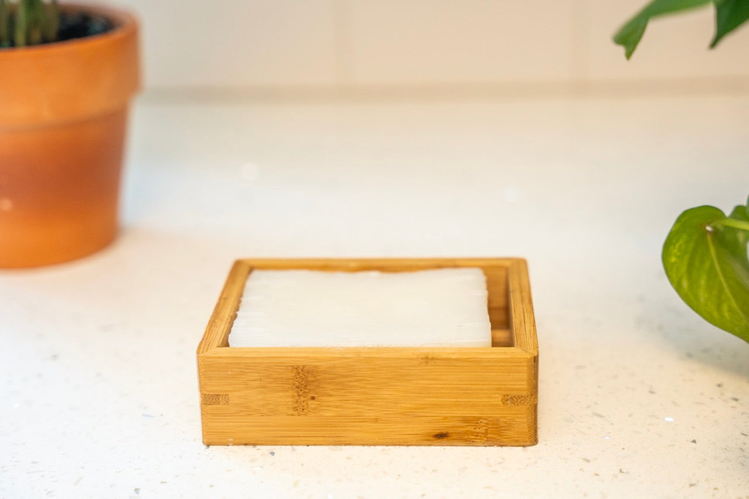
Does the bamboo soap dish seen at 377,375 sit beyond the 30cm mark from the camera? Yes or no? yes
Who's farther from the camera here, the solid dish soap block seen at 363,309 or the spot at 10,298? I think the spot at 10,298.
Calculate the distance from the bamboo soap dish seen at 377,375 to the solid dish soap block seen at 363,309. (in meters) Looks like 0.042m.
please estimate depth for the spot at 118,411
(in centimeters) It's 57.5cm away.
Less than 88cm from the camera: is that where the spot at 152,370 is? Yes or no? yes
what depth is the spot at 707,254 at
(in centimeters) It's about 55.8cm away.
